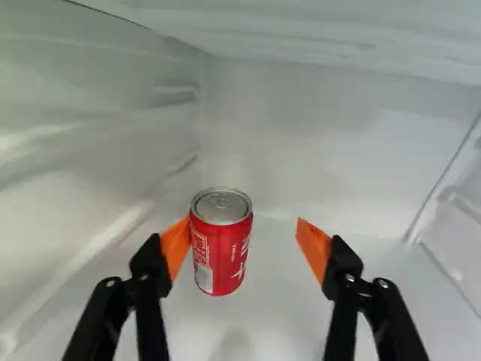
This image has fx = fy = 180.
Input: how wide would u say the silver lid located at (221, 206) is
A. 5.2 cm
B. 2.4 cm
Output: A
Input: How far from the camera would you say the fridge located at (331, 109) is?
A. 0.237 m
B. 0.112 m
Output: A
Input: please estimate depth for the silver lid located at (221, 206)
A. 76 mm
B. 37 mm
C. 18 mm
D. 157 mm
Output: D
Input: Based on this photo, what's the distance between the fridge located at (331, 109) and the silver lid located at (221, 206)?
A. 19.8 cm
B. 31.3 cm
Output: A
